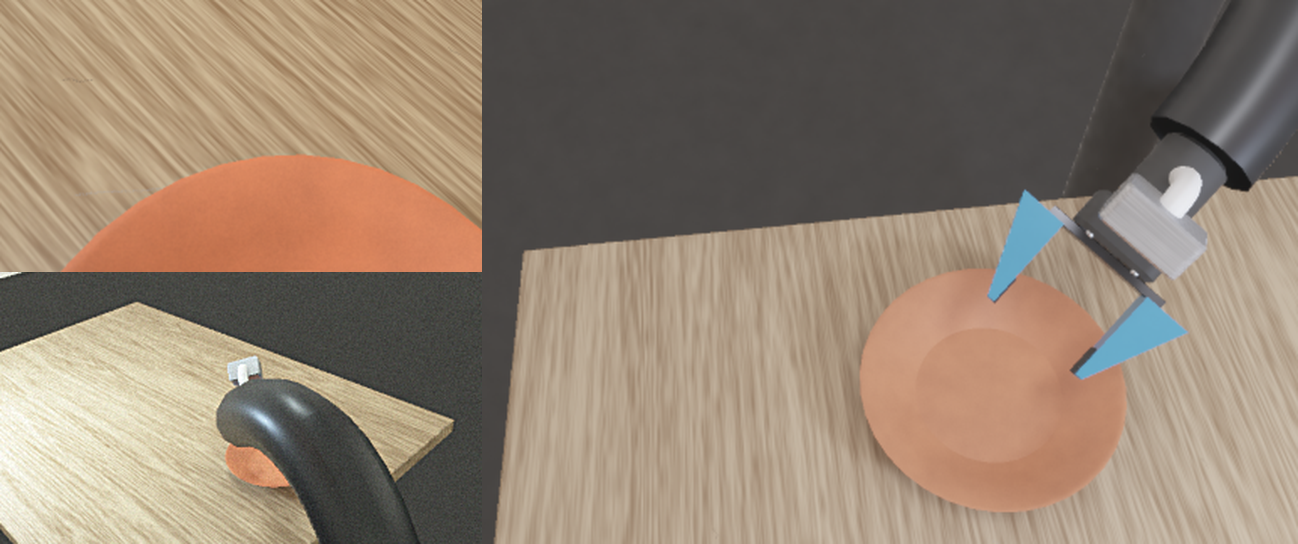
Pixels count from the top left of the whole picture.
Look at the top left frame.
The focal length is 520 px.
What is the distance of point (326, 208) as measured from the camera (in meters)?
0.20

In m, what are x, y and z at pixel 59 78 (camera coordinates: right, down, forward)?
(-0.076, -0.025, 0.245)

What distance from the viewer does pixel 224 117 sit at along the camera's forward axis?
0.792 ft

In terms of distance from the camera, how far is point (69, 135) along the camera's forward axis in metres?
0.23

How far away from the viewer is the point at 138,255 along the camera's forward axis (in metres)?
0.18

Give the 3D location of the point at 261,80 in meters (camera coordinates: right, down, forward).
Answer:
(0.010, -0.027, 0.256)

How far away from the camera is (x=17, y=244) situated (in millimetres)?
203

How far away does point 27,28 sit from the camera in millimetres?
259

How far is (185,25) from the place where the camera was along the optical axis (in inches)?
10.67

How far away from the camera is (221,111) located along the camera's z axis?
9.58 inches

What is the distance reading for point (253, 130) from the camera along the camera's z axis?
239mm

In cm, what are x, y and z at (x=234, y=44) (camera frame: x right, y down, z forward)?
(-0.3, -4.6, 26.7)
